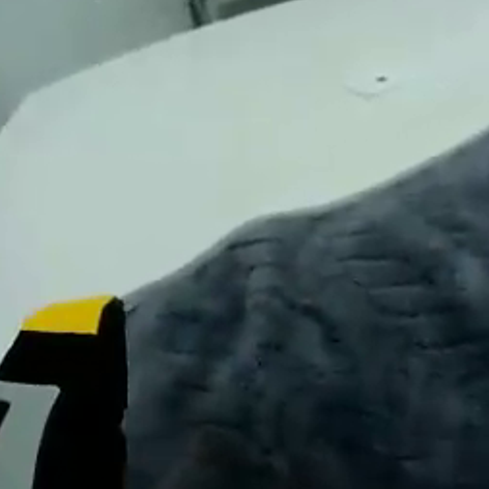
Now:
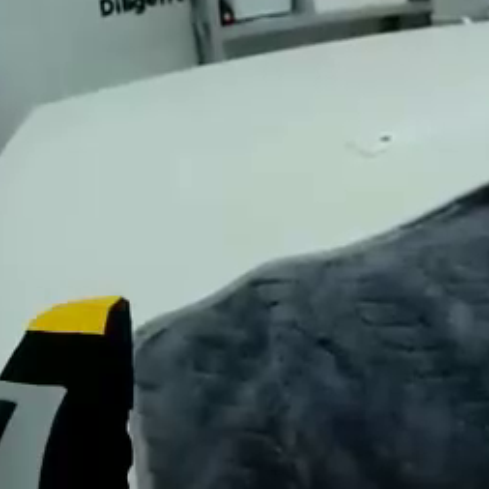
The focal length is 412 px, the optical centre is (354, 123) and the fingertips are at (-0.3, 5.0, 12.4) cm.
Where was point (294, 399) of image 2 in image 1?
[273, 381]
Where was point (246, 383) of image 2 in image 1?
[220, 364]
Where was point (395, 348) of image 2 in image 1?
[393, 315]
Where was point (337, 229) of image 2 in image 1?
[336, 179]
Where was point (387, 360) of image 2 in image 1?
[383, 329]
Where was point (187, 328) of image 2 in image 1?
[160, 302]
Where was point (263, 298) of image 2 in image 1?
[242, 262]
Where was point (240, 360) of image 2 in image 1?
[215, 336]
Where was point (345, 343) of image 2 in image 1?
[334, 310]
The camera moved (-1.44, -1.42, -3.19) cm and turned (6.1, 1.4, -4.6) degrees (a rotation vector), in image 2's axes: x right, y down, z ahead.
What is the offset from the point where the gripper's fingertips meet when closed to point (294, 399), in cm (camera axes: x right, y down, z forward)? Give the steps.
In image 1: (273, 381)
Lens distortion: too large to triangulate
Estimated depth: about 14.7 cm
Right of the camera: about -2.6 cm
Down from the camera: about 11.8 cm
Offset = (right, down, depth) - fingertips = (-2.6, 11.8, 14.7) - (-0.3, 5.0, 12.4) = (-2.3, 6.8, 2.3) cm
Is that point where the fingertips would close? no
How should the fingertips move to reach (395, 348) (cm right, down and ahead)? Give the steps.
In image 1: (393, 315)
Lens distortion: too large to triangulate
Estimated depth: about 17.5 cm
Right of the camera: about 1.9 cm
Down from the camera: about 10.7 cm
Offset = (right, down, depth) - fingertips = (1.9, 10.7, 17.5) - (-0.3, 5.0, 12.4) = (2.2, 5.7, 5.1) cm
Is that point where the fingertips would close? no
